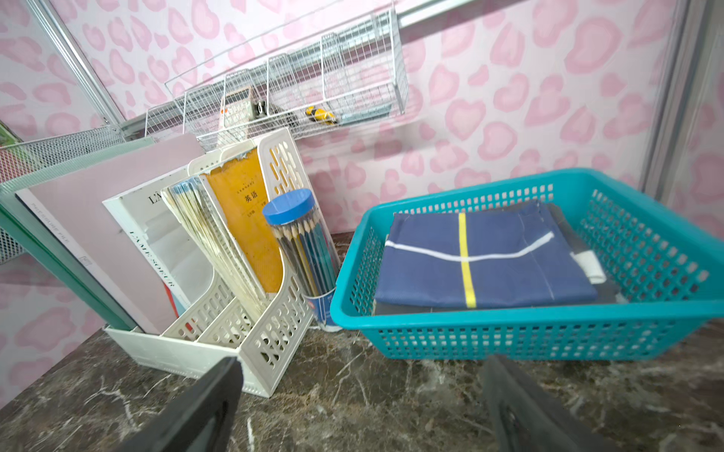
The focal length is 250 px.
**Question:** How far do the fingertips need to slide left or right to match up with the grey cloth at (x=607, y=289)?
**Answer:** right by 22.9 cm

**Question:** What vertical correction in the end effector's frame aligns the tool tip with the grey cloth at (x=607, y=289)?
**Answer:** down by 6.5 cm

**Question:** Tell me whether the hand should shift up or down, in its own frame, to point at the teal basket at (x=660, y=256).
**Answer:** down

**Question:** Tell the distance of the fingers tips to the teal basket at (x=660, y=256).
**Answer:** 34.9 cm

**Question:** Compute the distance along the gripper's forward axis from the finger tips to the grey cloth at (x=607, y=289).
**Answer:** 12.5 cm

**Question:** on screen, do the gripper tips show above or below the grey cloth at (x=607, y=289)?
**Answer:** below

